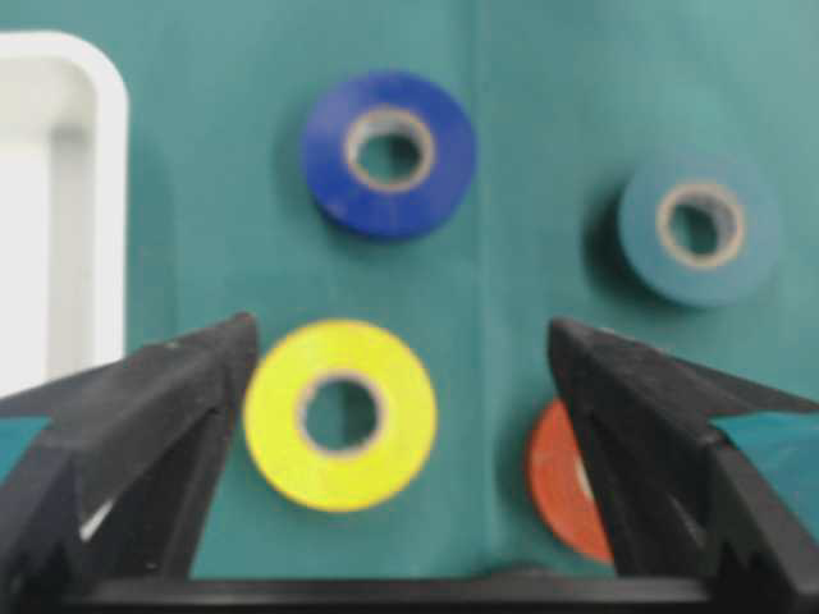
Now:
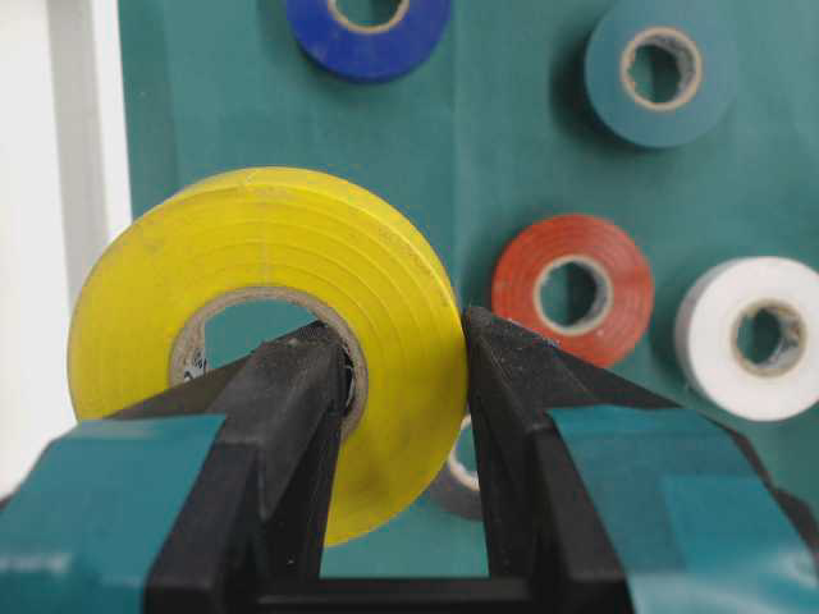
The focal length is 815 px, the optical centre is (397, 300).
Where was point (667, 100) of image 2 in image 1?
[708, 256]
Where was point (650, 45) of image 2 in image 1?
[686, 206]
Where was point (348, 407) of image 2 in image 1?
moved
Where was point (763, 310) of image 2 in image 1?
out of view
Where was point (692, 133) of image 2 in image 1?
[740, 292]
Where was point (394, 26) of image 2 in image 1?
[416, 184]
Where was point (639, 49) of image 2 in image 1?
[675, 207]
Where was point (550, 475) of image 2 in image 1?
on the gripper
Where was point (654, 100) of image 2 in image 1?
[694, 255]
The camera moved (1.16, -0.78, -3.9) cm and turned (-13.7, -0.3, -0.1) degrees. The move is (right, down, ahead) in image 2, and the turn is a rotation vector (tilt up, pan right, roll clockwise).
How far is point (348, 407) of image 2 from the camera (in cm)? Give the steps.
Same point in image 1: it moved, so can't triangulate
Depth by eye ~ 15.5 cm
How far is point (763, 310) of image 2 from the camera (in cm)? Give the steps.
Same point in image 1: out of view, so can't triangulate
Depth by eye ~ 39.4 cm
